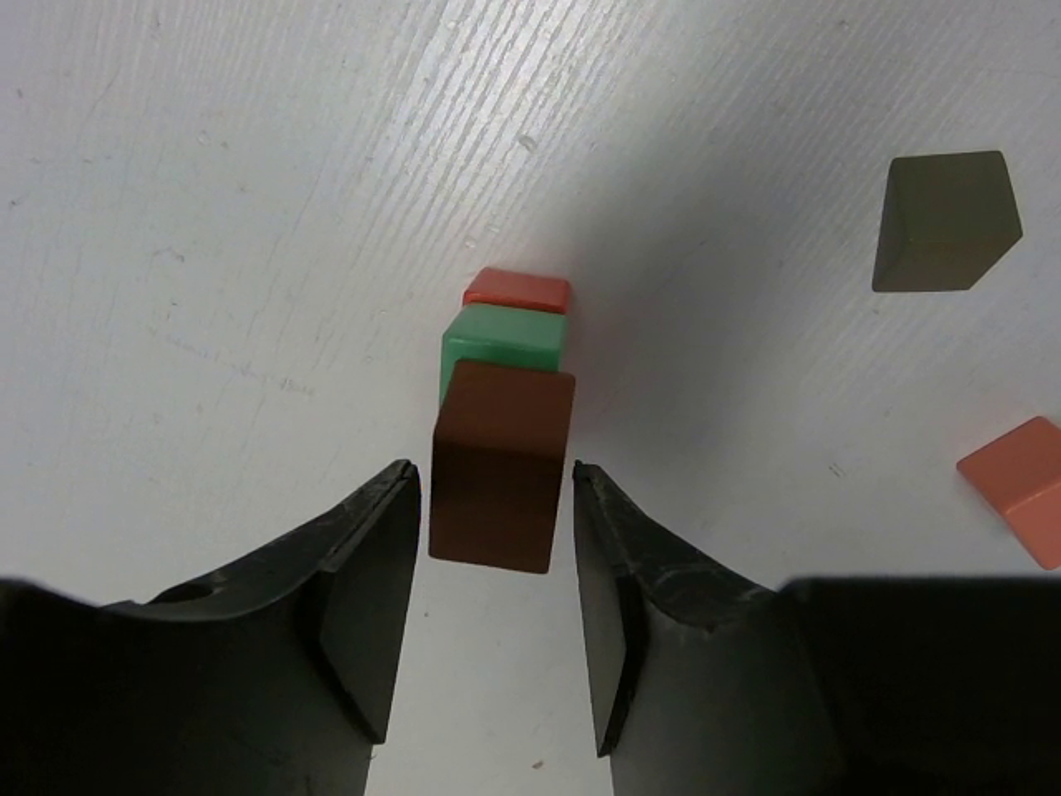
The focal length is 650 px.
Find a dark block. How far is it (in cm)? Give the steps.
Pixel: (945, 219)
Opposite edges: (944, 154), (948, 290)
Span in pixels = √((948 − 944)² + (290 − 154)²) = 136 px
True span ≈ 3.9 cm
Distance = focal length × true span / span in pixels = 650 × 3.9 / 136 = 18.6 cm
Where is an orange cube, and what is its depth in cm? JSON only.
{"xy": [1020, 481], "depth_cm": 19.8}
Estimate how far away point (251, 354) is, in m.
0.237
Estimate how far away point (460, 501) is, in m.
0.153
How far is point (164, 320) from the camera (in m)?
0.235
